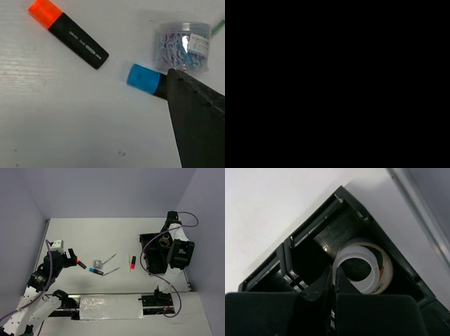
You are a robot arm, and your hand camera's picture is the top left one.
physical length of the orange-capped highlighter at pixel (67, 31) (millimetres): 104
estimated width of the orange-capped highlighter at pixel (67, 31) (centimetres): 2.7
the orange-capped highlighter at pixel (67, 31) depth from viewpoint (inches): 14.2
